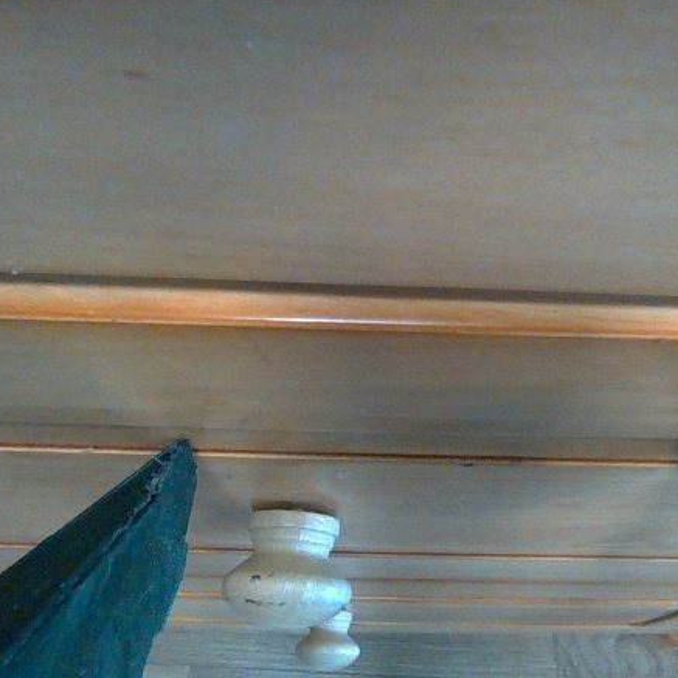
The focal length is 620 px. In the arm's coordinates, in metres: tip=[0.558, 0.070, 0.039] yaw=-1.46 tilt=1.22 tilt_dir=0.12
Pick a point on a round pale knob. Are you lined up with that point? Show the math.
Round pale knob: at (328, 647)
Spot straight below the gripper: (434, 451)
Gap right in the picture ≈ -0.029 m
Gap up in the picture ≈ 0.005 m (measured parallel to the ground, though from here the point appears below the landing spot)
Picture right, in the arm's axes = (cos(yaw), sin(yaw)) = (cos(-1.46), sin(-1.46)) = (0.111, -0.994)
Picture up, in the arm's axes = (-sin(yaw), cos(yaw)) = (0.994, 0.111)
Move = gap right * picture right + gap up * picture up = -0.029 * (0.111, -0.994) + 0.005 * (0.994, 0.111) = (0.002, 0.029) m
New position = tip + move = (0.558, 0.070) + (0.002, 0.029) = (0.560, 0.099) m
Distance to move = sqrt(0.002^2 + 0.029^2) = 0.029 m
Lined up (within 0.02 m)? 0.029 >= 0.02, so no
